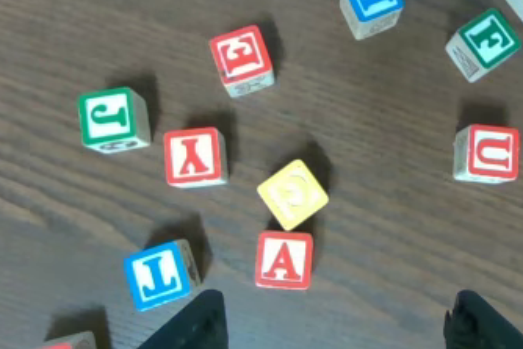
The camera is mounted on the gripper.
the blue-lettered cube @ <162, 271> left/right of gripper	Left.
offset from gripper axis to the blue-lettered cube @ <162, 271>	Left by 93 mm / down by 113 mm.
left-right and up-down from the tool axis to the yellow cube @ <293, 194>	Left by 22 mm / down by 81 mm.
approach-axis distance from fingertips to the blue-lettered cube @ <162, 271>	144 mm.
